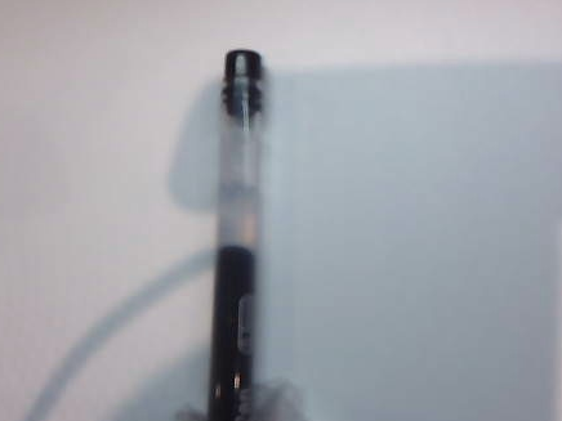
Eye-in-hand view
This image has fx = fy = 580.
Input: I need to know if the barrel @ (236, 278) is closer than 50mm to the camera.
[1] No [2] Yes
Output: 1
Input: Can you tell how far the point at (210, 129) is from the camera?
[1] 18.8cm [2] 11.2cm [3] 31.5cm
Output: 2
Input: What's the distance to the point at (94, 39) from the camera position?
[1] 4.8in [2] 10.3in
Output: 1
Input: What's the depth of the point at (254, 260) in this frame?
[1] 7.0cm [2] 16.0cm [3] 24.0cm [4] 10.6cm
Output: 4
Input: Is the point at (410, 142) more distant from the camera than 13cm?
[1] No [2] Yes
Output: 1
